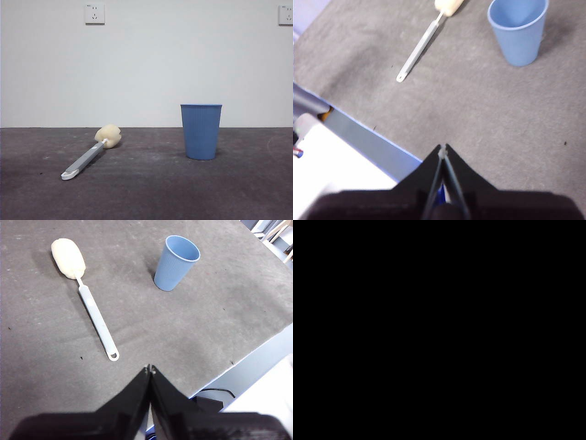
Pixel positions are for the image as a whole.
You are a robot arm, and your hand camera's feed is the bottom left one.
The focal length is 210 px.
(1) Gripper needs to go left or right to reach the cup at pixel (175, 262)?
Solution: Right
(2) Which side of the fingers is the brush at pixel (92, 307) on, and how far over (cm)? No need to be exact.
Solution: Left by 11 cm
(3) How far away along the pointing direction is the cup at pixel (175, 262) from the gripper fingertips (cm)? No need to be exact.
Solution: Approx. 35 cm
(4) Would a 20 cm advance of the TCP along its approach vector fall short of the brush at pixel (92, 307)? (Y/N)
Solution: Y
